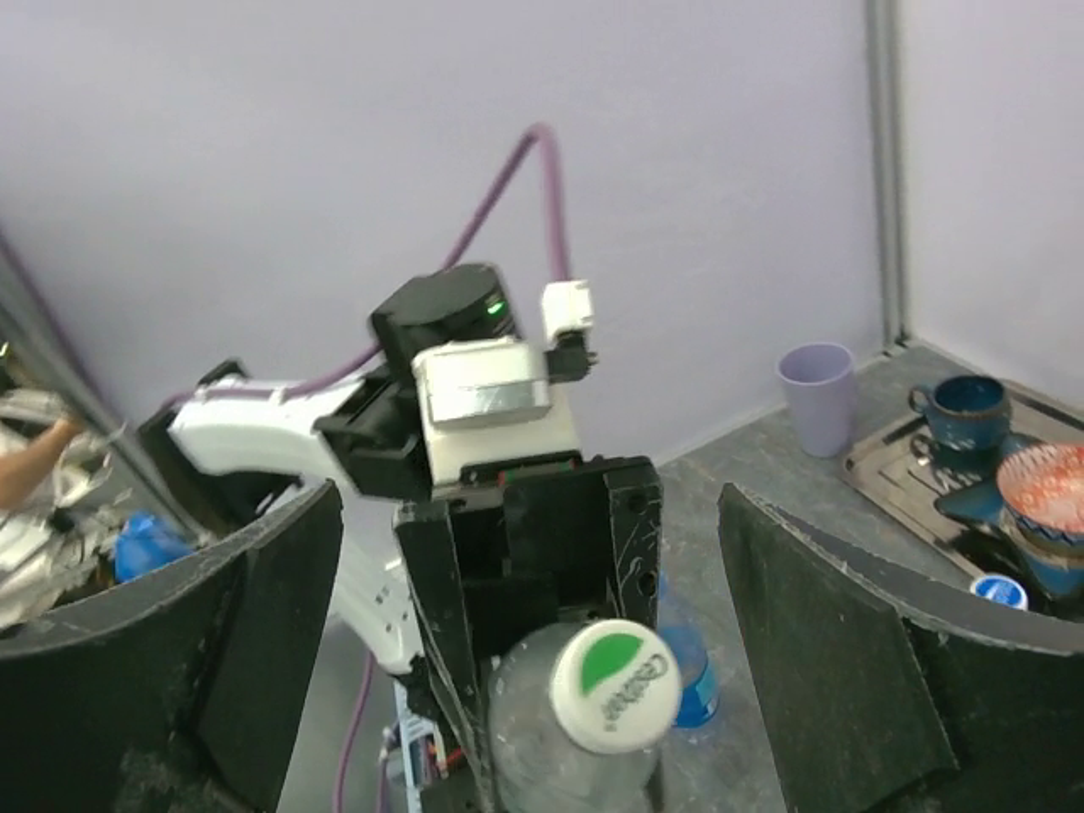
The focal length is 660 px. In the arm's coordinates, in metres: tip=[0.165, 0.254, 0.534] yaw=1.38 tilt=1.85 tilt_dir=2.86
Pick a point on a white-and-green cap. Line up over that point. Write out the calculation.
White-and-green cap: pixel (615, 685)
Where the gripper would land: (595, 643)
Error right in the image ≈ 0.003 m
Error up in the image ≈ -0.009 m
Image right, in the arm's axes = (cos(yaw), sin(yaw)) = (cos(1.38), sin(1.38)) = (0.190, 0.982)
Image up, in the arm's axes = (-sin(yaw), cos(yaw)) = (-0.982, 0.190)
Move = error right × image right + error up × image up = 0.003 × (0.190, 0.982) + (-0.009) × (-0.982, 0.190) = (0.009, 0.001) m
New position = tip + move = (0.165, 0.254) + (0.009, 0.001) = (0.174, 0.255) m
Length of the move = √(0.009² + 0.001²) = 0.009 m
Lined up to begin with (within 0.02 m)? 0.009 < 0.02, so yes
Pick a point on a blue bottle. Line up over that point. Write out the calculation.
Blue bottle: pixel (680, 630)
Where the gripper would land: (595, 643)
Error right in the image ≈ 0.000 m
Error up in the image ≈ 0.241 m
Image right, in the arm's axes = (cos(yaw), sin(yaw)) = (cos(1.38), sin(1.38)) = (0.190, 0.982)
Image up, in the arm's axes = (-sin(yaw), cos(yaw)) = (-0.982, 0.190)
Move = error right × image right + error up × image up = 0.000 × (0.190, 0.982) + 0.241 × (-0.982, 0.190) = (-0.237, 0.046) m
New position = tip + move = (0.165, 0.254) + (-0.237, 0.046) = (-0.072, 0.300) m
Length of the move = √((-0.237)² + 0.046²) = 0.241 m
Lined up to begin with (within 0.02 m)? 0.241 ≥ 0.02, so no
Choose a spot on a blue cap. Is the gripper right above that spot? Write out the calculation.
Blue cap: pixel (1000, 585)
Where the gripper would land: (595, 643)
Error right in the image ≈ 0.209 m
Error up in the image ≈ 0.173 m
Image right, in the arm's axes = (cos(yaw), sin(yaw)) = (cos(1.38), sin(1.38)) = (0.190, 0.982)
Image up, in the arm's axes = (-sin(yaw), cos(yaw)) = (-0.982, 0.190)
Move = error right × image right + error up × image up = 0.209 × (0.190, 0.982) + 0.173 × (-0.982, 0.190) = (-0.130, 0.238) m
New position = tip + move = (0.165, 0.254) + (-0.130, 0.238) = (0.035, 0.492) m
Length of the move = √((-0.130)² + 0.238²) = 0.271 m
Lined up (within 0.02 m)? 0.271 ≥ 0.02, so no
